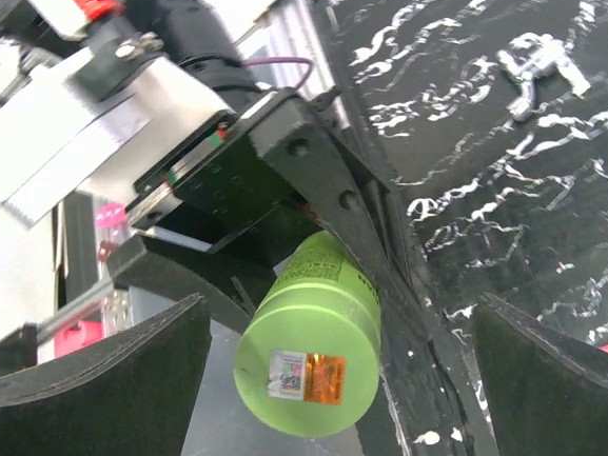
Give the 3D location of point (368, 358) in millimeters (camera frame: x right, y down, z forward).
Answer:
(21, 43, 147)

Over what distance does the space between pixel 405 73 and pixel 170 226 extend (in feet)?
1.59

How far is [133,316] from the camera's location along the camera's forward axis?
0.83 metres

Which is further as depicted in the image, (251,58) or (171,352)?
(251,58)

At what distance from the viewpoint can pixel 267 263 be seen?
0.25 m

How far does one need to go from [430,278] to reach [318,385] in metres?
0.39

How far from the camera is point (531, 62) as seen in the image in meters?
0.48

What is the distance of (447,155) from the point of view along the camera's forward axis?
53.6cm

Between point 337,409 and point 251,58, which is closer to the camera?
point 337,409

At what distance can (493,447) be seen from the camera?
1.428 ft

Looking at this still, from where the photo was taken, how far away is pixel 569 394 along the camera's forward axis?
0.08m

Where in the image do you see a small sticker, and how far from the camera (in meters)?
(305, 376), 0.151 meters

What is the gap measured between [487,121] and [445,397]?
0.32m

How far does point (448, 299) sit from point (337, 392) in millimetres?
377

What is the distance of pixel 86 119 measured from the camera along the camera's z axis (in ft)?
0.41

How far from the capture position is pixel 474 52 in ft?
1.79

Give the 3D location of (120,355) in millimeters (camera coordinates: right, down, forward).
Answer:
(-37, 26, 95)
